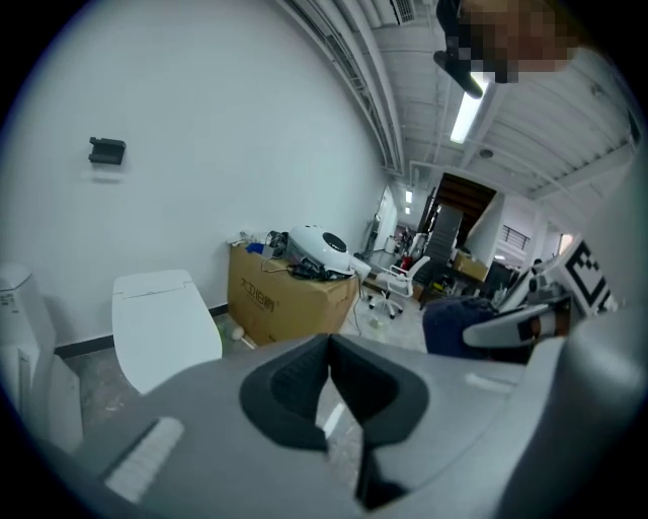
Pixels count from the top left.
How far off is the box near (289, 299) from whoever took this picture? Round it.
Its depth is about 29 inches.
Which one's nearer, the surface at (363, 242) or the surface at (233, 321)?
Looks like the surface at (233, 321).
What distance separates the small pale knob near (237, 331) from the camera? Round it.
Around 36 inches.
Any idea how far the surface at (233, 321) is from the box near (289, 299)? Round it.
approx 29 inches
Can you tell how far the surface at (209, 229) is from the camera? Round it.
32 inches or so.
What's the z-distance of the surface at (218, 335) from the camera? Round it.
It's about 18 inches away.
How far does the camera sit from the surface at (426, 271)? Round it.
Approximately 109 inches.
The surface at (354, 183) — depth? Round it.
Maybe 90 inches.
